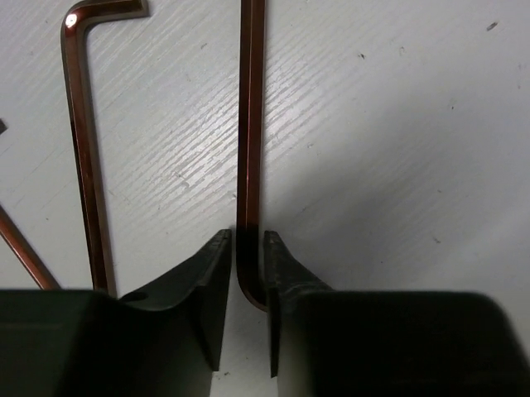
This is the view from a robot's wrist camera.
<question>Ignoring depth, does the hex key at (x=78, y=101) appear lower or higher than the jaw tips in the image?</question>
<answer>higher</answer>
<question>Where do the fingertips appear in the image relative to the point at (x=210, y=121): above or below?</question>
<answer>below</answer>
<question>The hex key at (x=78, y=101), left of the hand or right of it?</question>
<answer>left</answer>
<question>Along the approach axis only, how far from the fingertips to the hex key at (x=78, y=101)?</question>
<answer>about 1.9 inches</answer>
